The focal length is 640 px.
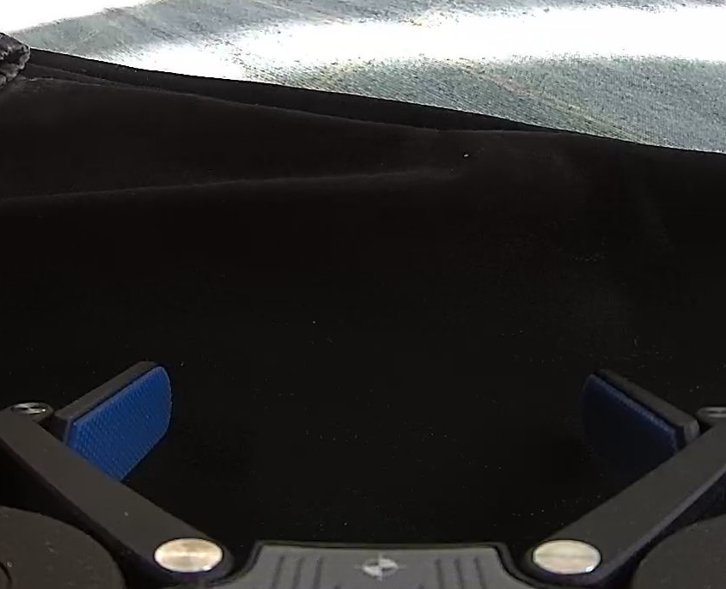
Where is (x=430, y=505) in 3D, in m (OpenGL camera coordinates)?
(0.016, -0.051, -0.149)

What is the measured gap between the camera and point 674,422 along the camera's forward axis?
9.5 cm

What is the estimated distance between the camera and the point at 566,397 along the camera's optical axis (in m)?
0.161

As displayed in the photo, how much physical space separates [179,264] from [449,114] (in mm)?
110

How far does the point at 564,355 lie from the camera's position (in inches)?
6.64

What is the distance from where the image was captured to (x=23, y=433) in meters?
0.084

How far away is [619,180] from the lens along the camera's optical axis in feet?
0.642

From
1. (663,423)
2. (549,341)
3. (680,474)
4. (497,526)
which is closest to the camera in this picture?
(680,474)

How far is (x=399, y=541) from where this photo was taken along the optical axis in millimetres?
145

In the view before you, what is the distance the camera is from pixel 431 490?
15.1 cm

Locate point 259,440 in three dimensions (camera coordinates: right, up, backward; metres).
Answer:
(-0.027, -0.039, -0.164)

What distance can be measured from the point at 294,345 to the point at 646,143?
5.97 inches

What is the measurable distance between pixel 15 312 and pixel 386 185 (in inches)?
5.37

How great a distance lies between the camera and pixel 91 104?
26.5cm

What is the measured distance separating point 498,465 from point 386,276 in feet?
0.220

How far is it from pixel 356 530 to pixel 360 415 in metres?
0.031

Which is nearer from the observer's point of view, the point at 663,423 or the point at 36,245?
the point at 663,423

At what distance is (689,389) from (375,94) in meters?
0.170

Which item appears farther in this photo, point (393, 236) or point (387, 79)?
point (387, 79)

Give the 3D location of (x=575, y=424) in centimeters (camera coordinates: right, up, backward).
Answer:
(5.4, -3.4, -15.7)

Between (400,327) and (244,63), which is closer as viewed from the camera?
(400,327)

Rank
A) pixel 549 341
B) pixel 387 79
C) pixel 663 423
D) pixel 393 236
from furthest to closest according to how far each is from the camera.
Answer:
pixel 387 79 > pixel 393 236 > pixel 549 341 > pixel 663 423

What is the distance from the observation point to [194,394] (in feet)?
0.572
